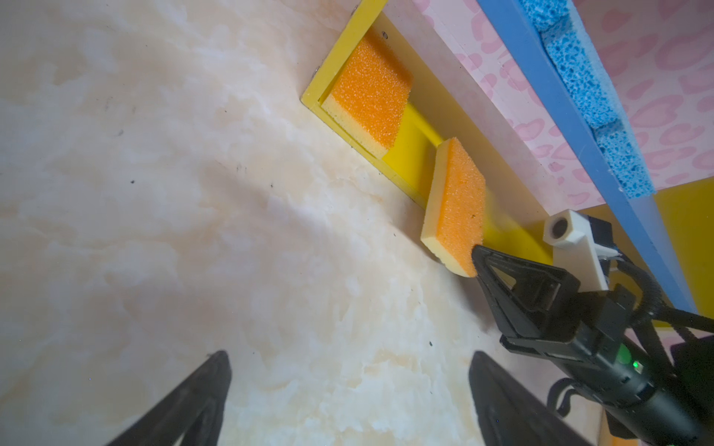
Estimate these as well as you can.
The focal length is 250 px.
> If the image is revealed gradually from the bottom up, which of the orange sponge at [452, 231] or the blue sponge at [554, 16] appears first?
A) the blue sponge
B) the orange sponge
B)
> Which side, left or right, should the arm veer to deliberately nudge the blue sponge at [554, 16]?
A) right
B) left
A)
> After flipping this image so top swaps with bottom, is the blue sponge at [554, 16] on the left or right?
A) left
B) right
B)
> With a depth crop keeping only points closer than some threshold, which of the orange sponge at [452, 231] or the blue sponge at [554, 16] could be kept while the other is removed?
A) the blue sponge
B) the orange sponge
A)
> If a robot cleared objects in order of distance from the camera, nearest first, would the orange sponge at [452, 231] be cleared before the blue sponge at [554, 16]?
A) yes
B) no
B)
